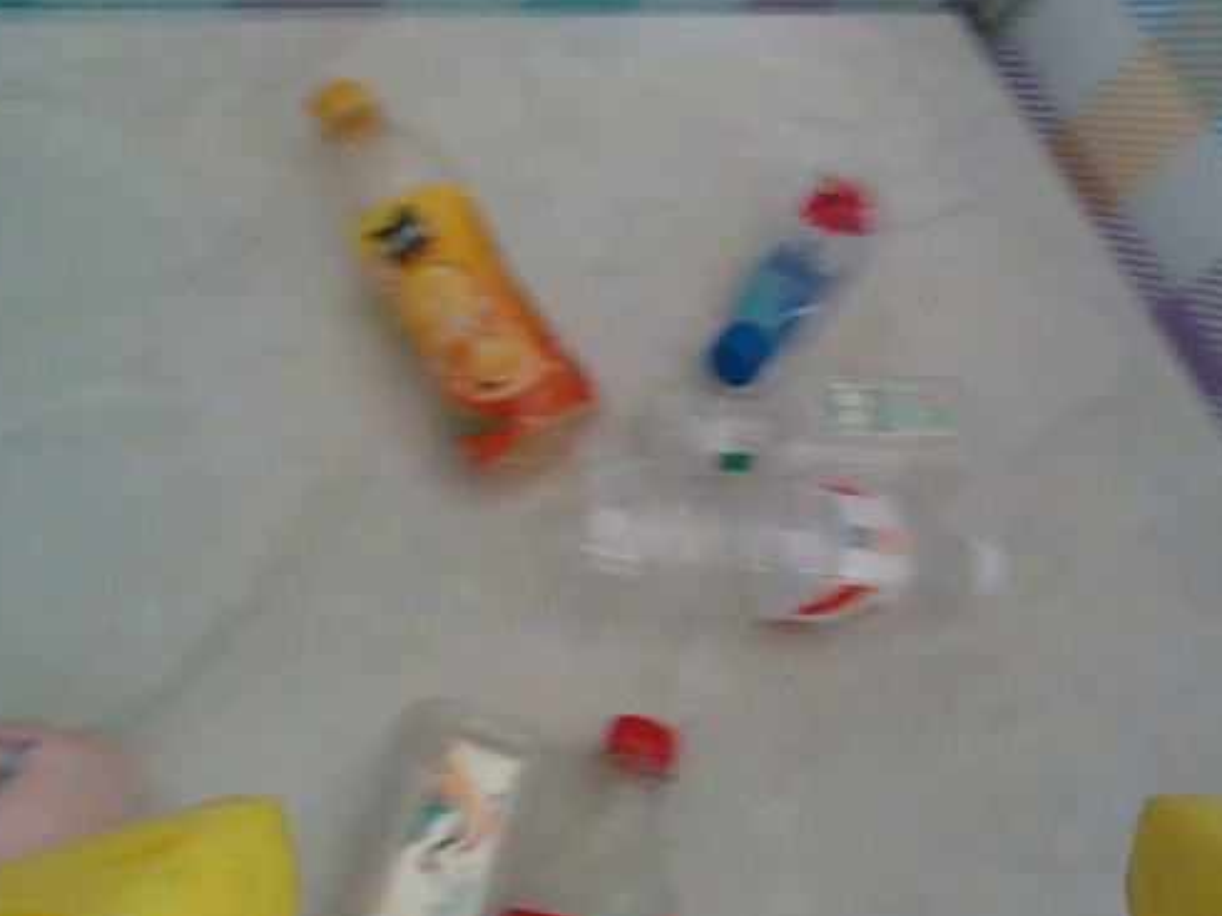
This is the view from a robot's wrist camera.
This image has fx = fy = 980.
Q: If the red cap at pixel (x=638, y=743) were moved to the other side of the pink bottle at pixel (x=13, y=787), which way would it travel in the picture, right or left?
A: left
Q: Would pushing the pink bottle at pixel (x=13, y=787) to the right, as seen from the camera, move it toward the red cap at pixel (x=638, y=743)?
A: yes
